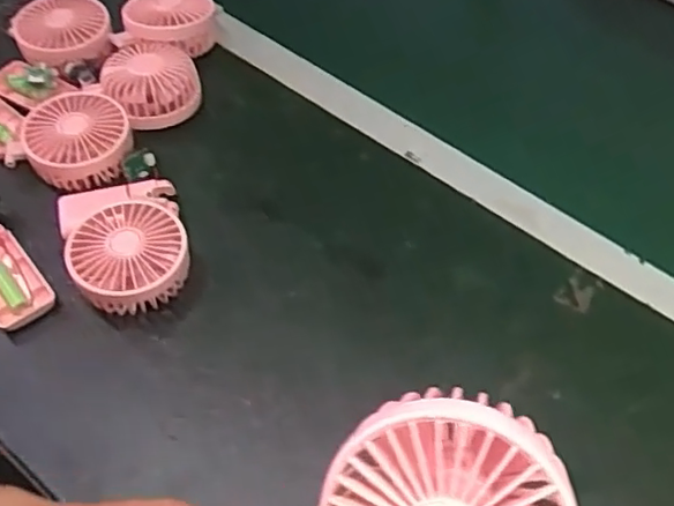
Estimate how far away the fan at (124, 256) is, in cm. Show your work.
Edge pixels: (124, 184), (124, 315)
Actual size ≈ 10.3 cm
Size in pixels = 315 − 184 = 131 px
Focal length ≈ 720 px
Depth = focal length × actual size / size in pixels = 720 × 10.3 / 131 = 56.6 cm
